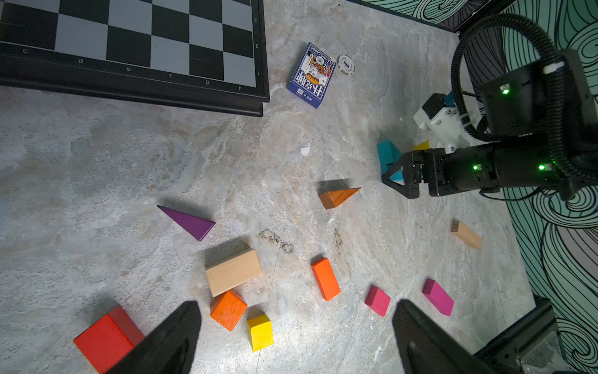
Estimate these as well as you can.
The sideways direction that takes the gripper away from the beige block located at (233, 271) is right.
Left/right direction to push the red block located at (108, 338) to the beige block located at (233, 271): right.
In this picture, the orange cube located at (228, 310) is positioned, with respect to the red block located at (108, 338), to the right.
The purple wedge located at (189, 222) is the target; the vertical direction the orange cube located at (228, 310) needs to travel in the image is up.
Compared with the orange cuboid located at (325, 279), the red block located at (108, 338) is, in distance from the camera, closer.
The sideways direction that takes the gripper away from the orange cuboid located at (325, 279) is left.
